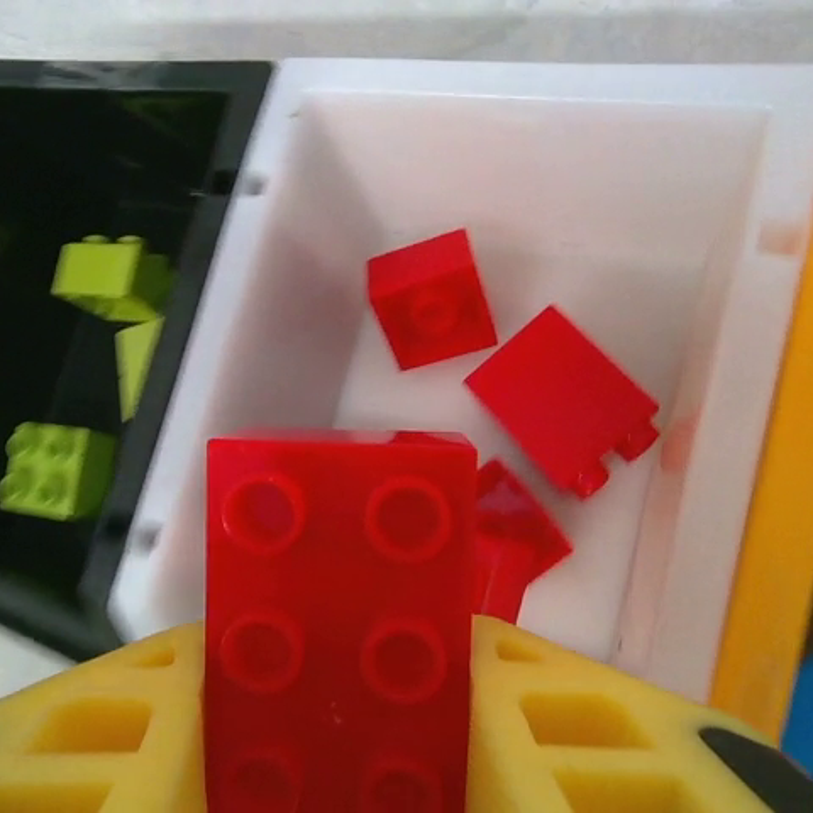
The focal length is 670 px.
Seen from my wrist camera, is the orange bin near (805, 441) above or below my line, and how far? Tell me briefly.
That's 1.9 centimeters up, gripper frame.
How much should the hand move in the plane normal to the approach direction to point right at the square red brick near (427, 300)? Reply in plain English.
2.7 centimeters to the right and 1.6 centimeters up, then it's aligned.
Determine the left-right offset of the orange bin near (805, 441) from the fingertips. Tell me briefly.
Something like 7.9 centimeters to the right.
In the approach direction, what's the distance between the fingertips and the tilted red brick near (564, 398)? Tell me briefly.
8.6 centimeters ahead.
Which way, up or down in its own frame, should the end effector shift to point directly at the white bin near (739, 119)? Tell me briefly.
It's up in the gripper's frame.
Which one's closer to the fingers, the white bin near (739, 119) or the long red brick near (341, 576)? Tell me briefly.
It's the long red brick that's closer.
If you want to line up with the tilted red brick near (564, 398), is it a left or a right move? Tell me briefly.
Right, that's it.
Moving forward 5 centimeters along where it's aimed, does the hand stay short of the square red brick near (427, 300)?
yes
